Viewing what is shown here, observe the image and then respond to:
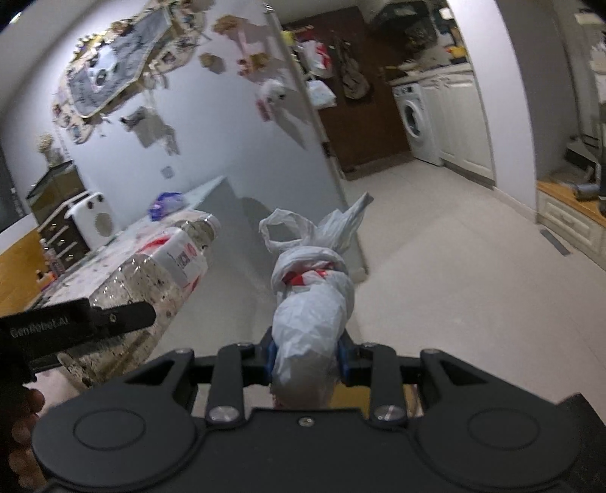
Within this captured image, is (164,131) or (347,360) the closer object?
(347,360)

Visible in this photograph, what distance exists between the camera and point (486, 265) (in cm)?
116.3

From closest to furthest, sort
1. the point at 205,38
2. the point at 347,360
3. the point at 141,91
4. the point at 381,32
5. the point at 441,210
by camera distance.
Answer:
1. the point at 347,360
2. the point at 205,38
3. the point at 141,91
4. the point at 441,210
5. the point at 381,32

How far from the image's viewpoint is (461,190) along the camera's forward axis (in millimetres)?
1871

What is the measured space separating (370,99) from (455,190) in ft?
5.363

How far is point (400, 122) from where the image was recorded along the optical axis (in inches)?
114.90

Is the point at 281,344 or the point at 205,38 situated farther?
the point at 205,38

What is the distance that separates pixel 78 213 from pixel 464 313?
63.67 inches

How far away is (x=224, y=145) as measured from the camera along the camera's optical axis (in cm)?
108.7

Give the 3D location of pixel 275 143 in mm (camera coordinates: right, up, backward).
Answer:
(-139, 496, -1098)

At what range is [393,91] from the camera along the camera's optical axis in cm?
252.5

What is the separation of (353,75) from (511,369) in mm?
3131

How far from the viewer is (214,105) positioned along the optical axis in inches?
39.19

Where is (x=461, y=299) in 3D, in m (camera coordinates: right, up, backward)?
(0.652, -0.155, -1.075)

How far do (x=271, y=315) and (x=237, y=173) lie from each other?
0.626m

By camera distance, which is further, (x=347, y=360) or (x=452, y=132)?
(x=452, y=132)

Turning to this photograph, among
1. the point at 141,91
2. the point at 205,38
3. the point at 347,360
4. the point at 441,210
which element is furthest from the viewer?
the point at 441,210

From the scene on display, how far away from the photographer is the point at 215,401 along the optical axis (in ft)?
0.204

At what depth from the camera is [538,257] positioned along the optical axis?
1030 millimetres

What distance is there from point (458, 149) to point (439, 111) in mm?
352

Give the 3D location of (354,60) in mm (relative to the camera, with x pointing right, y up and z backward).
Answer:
(508, 2276, -2556)

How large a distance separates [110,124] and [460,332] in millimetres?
1773

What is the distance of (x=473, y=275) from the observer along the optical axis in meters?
1.148
